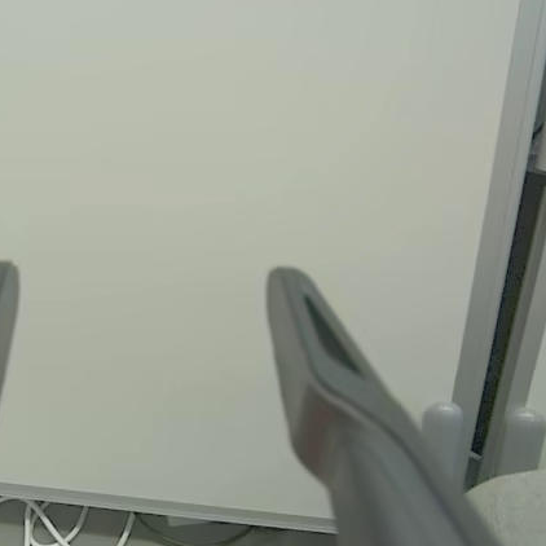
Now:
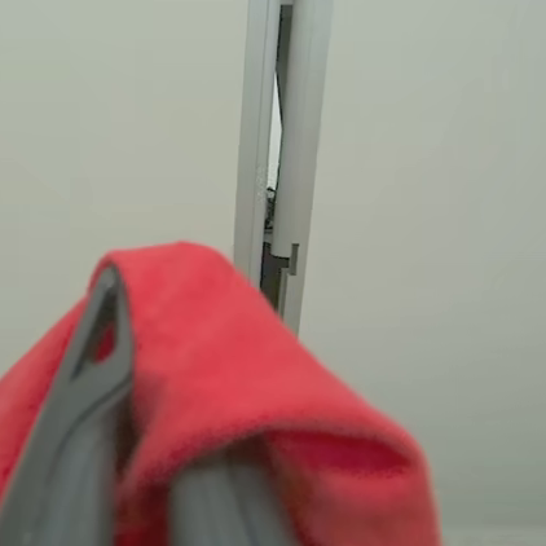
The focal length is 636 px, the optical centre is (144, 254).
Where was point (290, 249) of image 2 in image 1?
out of view
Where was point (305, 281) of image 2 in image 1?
out of view
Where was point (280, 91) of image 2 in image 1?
out of view
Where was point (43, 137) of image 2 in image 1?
[291, 34]
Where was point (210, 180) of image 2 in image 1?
[473, 82]
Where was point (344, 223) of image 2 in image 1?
out of view
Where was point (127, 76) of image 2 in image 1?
out of view
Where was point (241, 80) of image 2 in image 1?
out of view
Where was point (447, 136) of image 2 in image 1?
out of view
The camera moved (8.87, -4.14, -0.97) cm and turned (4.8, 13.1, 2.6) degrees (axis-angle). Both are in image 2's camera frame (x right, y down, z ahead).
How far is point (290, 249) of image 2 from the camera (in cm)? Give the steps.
In image 1: out of view, so can't triangulate
Estimated depth ≈ 66.7 cm
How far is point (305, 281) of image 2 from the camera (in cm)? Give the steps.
In image 1: out of view, so can't triangulate
Estimated depth ≈ 67.7 cm
